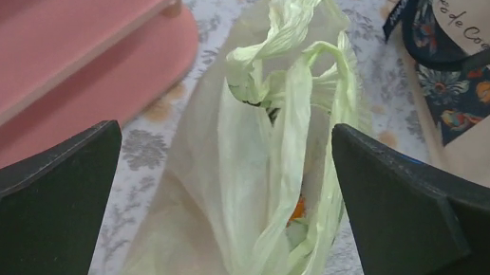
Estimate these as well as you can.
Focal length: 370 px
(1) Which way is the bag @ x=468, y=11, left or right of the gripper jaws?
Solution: Right.
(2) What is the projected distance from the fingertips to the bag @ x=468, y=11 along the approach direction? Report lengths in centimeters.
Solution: 23.0 centimeters.
